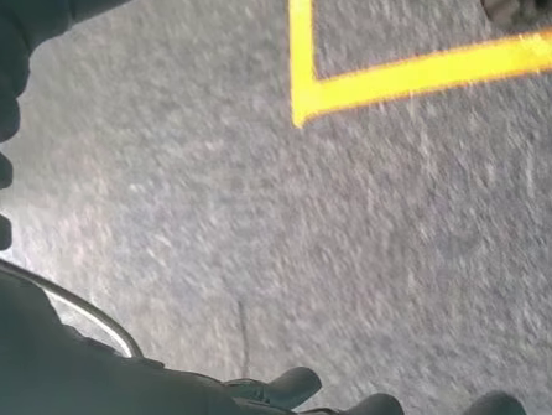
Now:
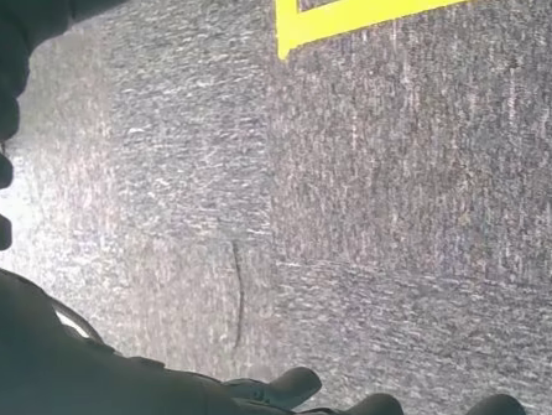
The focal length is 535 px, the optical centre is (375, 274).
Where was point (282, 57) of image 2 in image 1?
[297, 124]
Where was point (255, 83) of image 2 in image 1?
[267, 147]
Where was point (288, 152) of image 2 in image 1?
[301, 214]
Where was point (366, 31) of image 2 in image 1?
[384, 103]
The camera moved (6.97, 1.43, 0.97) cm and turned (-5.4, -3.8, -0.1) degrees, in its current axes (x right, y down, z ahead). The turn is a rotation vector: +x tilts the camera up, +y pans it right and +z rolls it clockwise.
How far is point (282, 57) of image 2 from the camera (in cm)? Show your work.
Match in image 1: (297, 124)
Lens distortion: small
Corrected for the turn = (297, 124) rotated by (5.4, 3.8, 0.1) degrees = (331, 69)
Disparity in x = 331 - 282 = 49 px
Pixels from centre = 331 - 375 = -44 px
Depth = (focal length * move right - pixels from centre * move ahead) / disparity = (535 * 6.97 - (-44) * 0.97) / 49 = (3728.95 - (-42.68)) / 49 = 3771.63 / 49 = 77.0 cm
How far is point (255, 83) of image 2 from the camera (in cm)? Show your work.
Match in image 1: (267, 147)
Lens distortion: small
Corrected for the turn = (267, 147) rotated by (5.4, 3.8, 0.1) degrees = (301, 94)
Disparity in x = 301 - 255 = 46 px
Pixels from centre = 301 - 375 = -74 px
Depth = (focal length * move right - pixels from centre * move ahead) / disparity = (535 * 6.97 - (-74) * 0.97) / 46 = (3728.95 - (-71.78)) / 46 = 3800.73 / 46 = 82.6 cm
